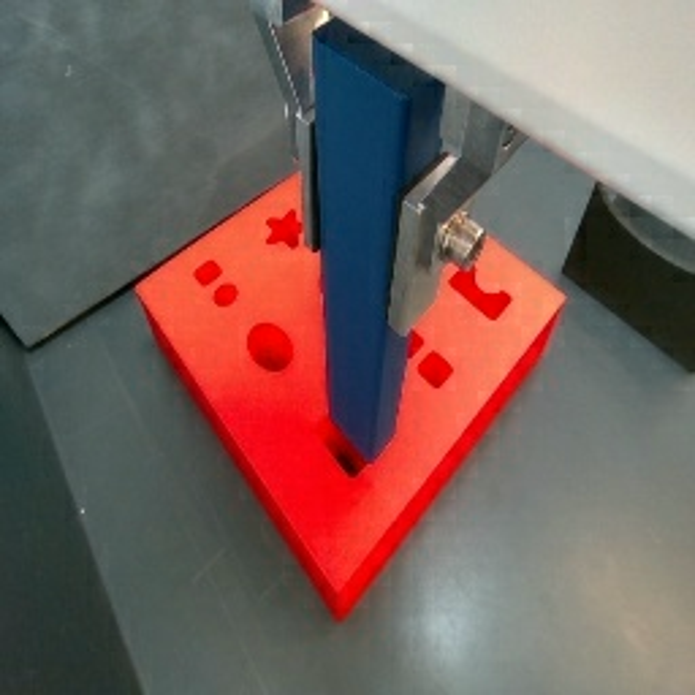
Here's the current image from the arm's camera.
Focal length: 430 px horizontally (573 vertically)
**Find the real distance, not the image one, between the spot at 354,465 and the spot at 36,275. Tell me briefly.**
Approximately 0.288 m.

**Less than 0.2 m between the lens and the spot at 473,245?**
yes

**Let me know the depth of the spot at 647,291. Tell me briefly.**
0.336 m, roughly.

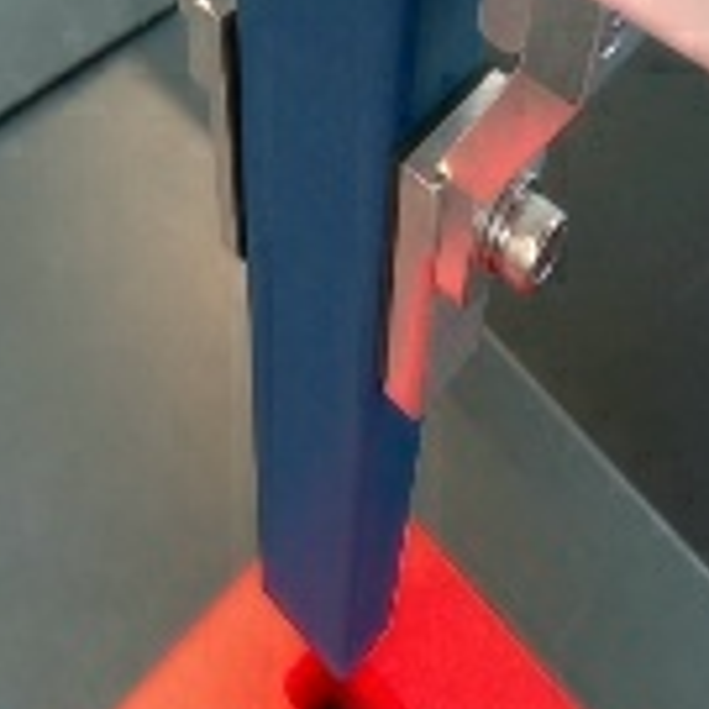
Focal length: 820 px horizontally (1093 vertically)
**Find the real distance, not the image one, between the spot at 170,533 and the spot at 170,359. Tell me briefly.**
Approximately 0.064 m.

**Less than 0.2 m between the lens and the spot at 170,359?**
no

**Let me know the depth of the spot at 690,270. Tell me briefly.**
0.303 m, roughly.

